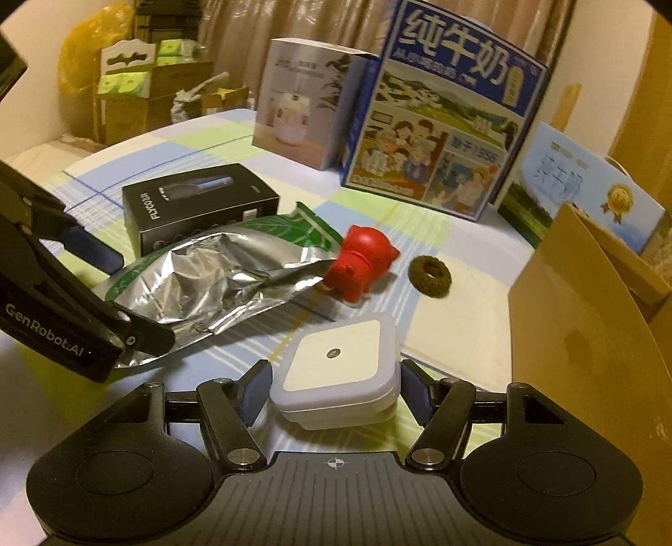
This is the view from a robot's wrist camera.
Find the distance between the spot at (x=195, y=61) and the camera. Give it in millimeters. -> 989
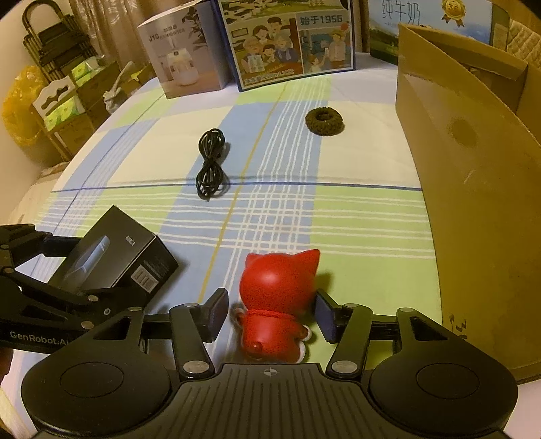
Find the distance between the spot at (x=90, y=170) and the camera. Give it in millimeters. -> 344
